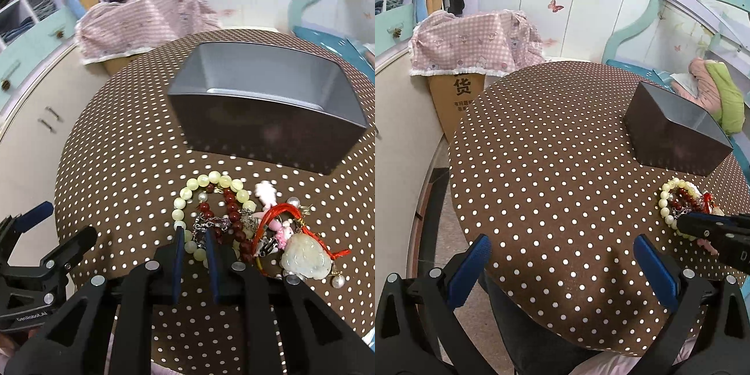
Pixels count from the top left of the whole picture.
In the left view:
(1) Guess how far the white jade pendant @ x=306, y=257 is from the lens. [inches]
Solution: That's 3.8 inches.
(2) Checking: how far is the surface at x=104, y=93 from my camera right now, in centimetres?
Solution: Roughly 26.3 centimetres.
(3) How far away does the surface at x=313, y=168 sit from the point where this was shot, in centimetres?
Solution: It's 12.4 centimetres away.
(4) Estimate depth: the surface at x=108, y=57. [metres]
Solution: 0.736 metres, roughly.
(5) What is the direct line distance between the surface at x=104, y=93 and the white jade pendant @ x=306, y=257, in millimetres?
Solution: I'd say 357 millimetres.
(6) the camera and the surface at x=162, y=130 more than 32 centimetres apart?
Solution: Nope
